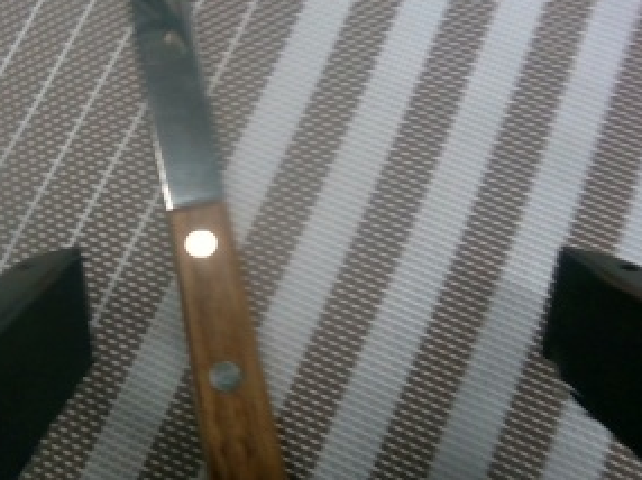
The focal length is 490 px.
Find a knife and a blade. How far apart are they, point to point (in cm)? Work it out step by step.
Knife: pixel (234, 407), depth ≈ 9.5 cm
Blade: pixel (187, 153), depth ≈ 11.2 cm
Gap across the image ≈ 5.4 cm
Depth gap = 11.2 - 9.5 = 1.7 cm
Total distance = sqrt(gap across the image^2 + depth gap^2) = sqrt(5.4^2 + 1.7^2) = 5.7 cm
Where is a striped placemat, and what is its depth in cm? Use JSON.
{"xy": [479, 117], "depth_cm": 11.8}
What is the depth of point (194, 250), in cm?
10.3
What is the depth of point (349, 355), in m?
0.107
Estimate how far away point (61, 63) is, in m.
0.121
